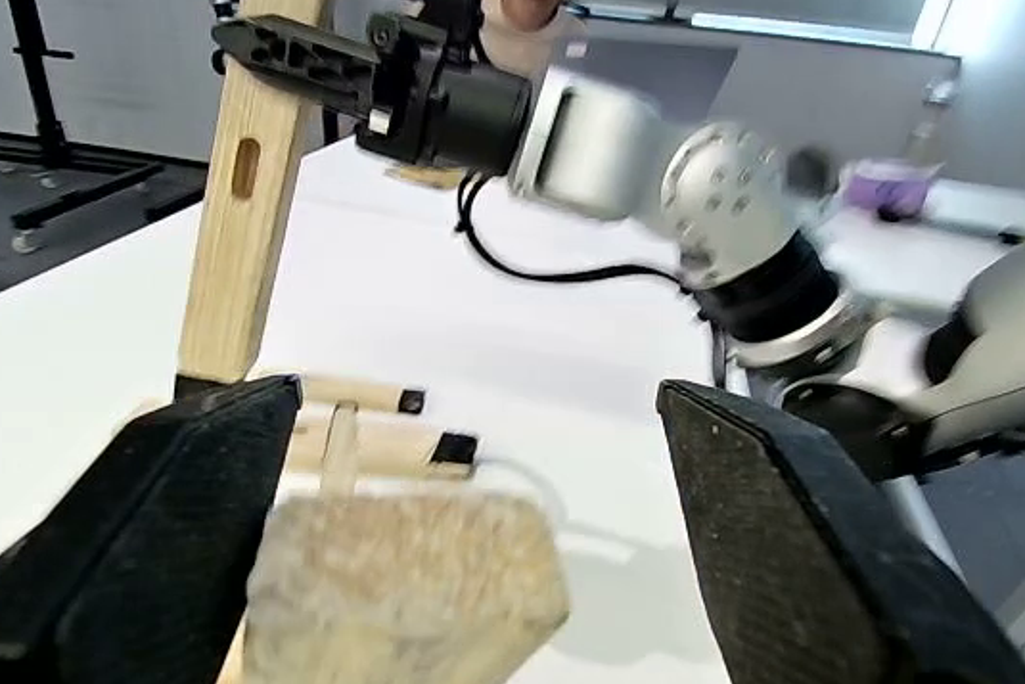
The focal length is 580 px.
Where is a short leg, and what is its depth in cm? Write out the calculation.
Pixel: (397, 610)
Opposite edges: (248, 626), (558, 626)
Apparent size = 558 − 248 = 310 px
Physical size ≈ 3.9 cm
Depth = focal length × physical size / apparent size = 580 × 3.9 / 310 = 7.3 cm
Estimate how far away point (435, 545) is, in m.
0.07
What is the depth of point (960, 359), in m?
0.27
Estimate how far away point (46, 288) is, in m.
0.58
